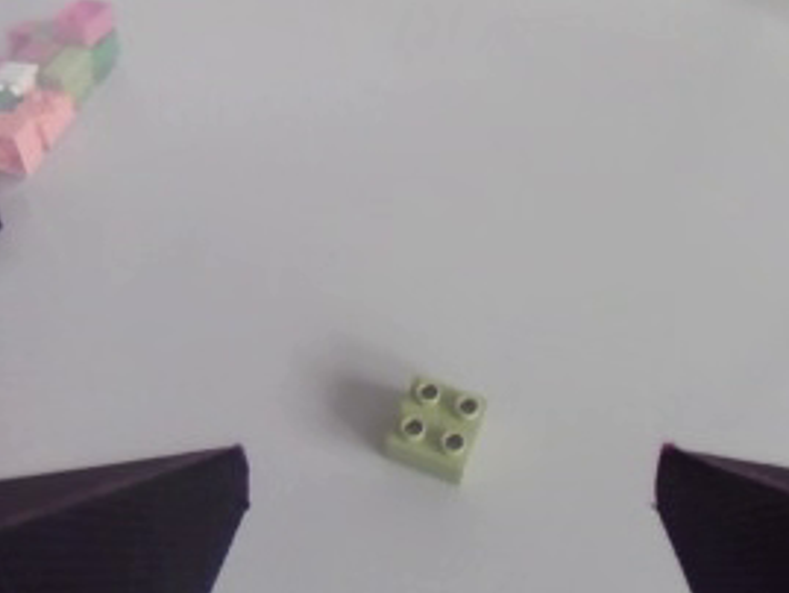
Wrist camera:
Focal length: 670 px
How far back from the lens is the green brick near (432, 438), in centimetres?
24.8 centimetres.

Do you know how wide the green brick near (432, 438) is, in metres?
0.032 metres.

